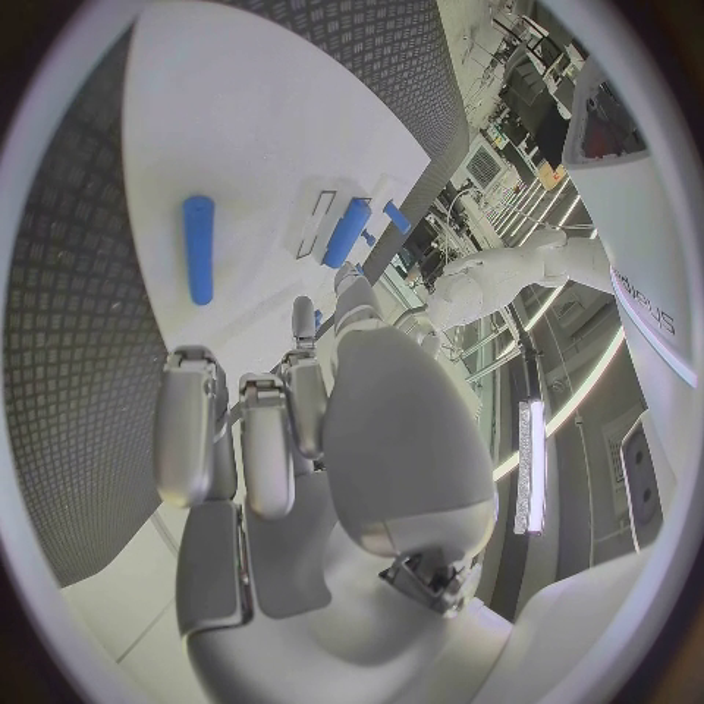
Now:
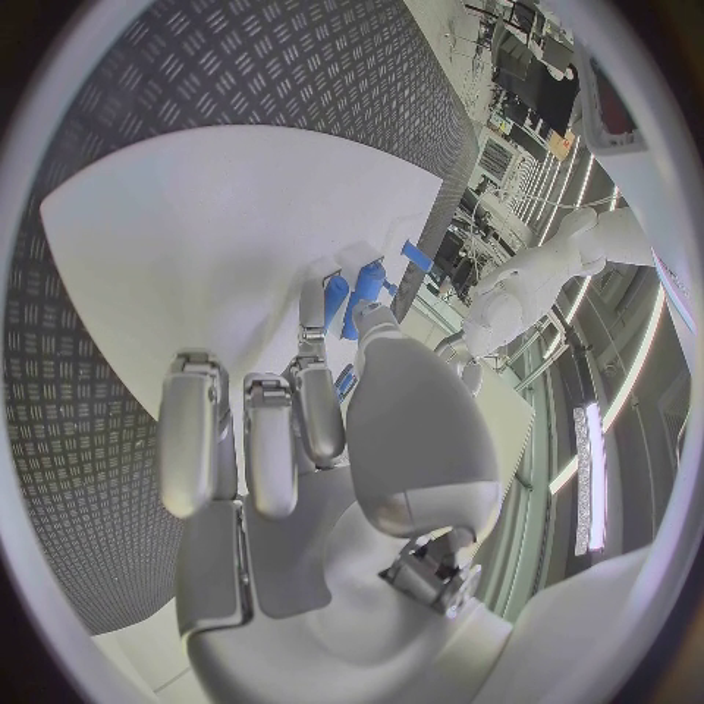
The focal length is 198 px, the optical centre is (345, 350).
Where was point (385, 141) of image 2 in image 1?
[391, 101]
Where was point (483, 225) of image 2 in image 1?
[459, 219]
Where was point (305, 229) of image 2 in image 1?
[315, 143]
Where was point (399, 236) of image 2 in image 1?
[385, 193]
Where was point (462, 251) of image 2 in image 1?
[435, 242]
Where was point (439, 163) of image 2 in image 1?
[430, 143]
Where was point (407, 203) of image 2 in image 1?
[396, 164]
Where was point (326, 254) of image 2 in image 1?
[324, 175]
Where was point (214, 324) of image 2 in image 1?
[223, 192]
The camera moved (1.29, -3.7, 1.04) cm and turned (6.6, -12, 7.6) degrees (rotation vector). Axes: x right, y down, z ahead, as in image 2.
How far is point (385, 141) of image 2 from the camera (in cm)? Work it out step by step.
In image 1: (391, 101)
Lens distortion: too large to triangulate
Depth ≈ 11.1 cm
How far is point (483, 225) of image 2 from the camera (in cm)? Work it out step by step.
In image 1: (459, 219)
Lens distortion: too large to triangulate
Depth ≈ 58.5 cm
